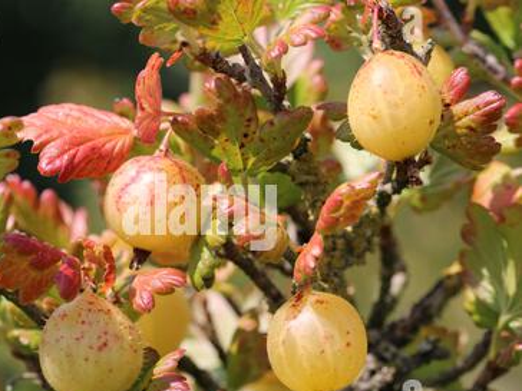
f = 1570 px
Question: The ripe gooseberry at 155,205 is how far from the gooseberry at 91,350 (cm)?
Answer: roughly 2.8 cm

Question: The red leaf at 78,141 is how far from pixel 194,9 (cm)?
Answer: roughly 3.4 cm

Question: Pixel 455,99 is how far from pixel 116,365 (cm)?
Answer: roughly 7.7 cm

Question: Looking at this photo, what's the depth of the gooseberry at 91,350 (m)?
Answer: roughly 0.276 m

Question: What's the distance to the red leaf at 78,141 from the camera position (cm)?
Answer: roughly 28.9 cm

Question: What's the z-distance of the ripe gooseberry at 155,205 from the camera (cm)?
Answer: roughly 28.2 cm

